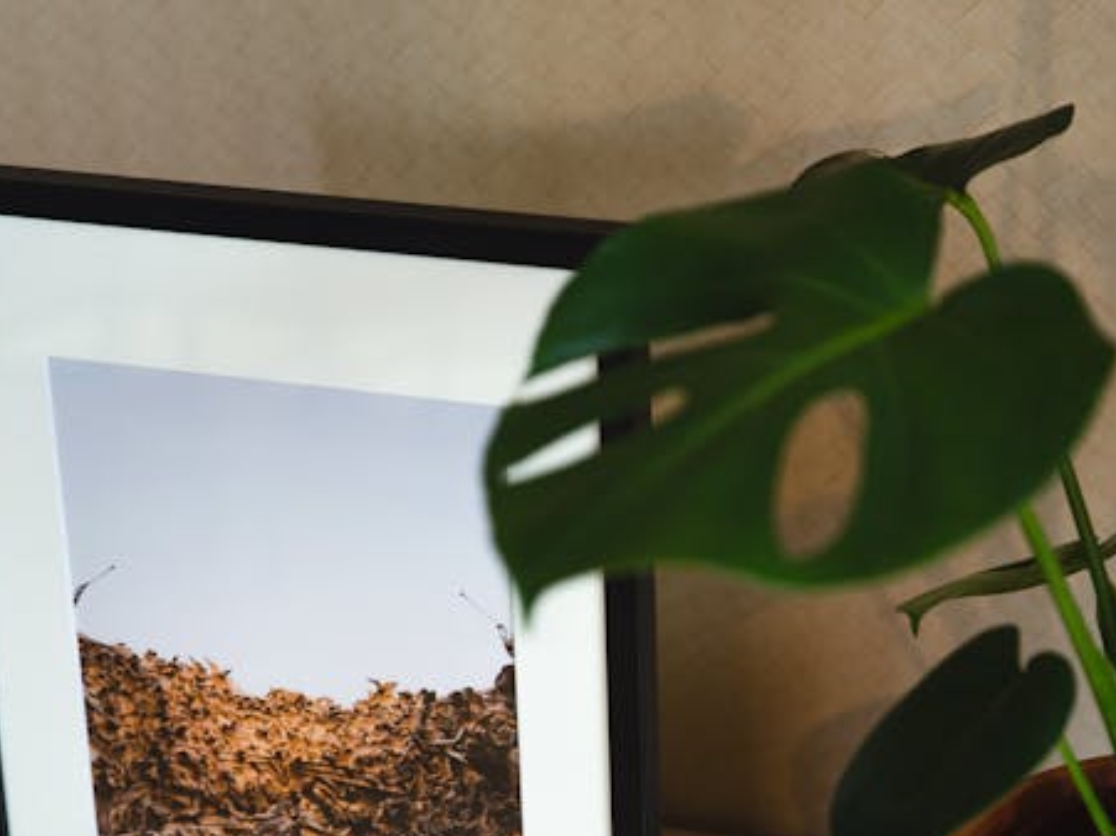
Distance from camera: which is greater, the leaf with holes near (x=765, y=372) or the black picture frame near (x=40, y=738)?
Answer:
the black picture frame
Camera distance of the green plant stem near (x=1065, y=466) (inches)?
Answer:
49.9 inches
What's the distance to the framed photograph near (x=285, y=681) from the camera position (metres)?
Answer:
1.408 metres
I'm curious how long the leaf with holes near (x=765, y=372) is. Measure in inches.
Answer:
7.5 inches
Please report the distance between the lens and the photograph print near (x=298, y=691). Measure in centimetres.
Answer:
140.7 centimetres
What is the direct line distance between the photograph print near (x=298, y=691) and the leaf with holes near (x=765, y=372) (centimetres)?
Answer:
38.3 centimetres
